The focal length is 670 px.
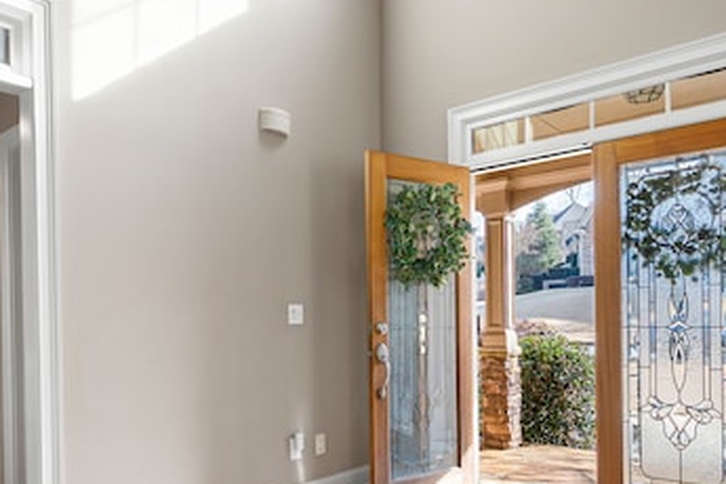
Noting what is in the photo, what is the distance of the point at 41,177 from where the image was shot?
9.79 feet

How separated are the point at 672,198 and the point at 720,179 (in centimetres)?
24

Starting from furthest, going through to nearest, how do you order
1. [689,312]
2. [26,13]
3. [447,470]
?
[447,470] → [689,312] → [26,13]

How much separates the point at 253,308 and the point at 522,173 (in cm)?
358

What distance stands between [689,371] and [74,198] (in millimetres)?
3186

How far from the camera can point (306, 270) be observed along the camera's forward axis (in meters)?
4.29

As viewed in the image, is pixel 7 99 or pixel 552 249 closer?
pixel 7 99

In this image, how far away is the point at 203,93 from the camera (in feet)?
12.3

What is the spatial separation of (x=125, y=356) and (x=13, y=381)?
1277 mm

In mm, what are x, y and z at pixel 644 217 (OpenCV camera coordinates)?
(1520, -117, 3761)

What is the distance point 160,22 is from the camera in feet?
11.7

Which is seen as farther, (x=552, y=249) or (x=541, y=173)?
(x=552, y=249)

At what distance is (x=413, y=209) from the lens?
4.12 metres

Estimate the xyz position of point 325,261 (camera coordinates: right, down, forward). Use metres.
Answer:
(-0.25, 0.14, 4.43)

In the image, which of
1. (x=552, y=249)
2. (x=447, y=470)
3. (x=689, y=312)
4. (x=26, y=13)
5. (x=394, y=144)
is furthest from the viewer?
(x=552, y=249)

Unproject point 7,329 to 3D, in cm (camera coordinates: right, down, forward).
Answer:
(-214, 52, 391)

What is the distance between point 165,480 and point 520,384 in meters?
4.33

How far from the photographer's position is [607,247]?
3843 millimetres

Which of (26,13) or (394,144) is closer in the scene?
(26,13)

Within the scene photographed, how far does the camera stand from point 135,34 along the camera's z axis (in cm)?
345

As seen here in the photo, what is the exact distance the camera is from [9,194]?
412 cm

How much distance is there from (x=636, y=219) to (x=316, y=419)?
2.24 m

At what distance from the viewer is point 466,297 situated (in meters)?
4.46
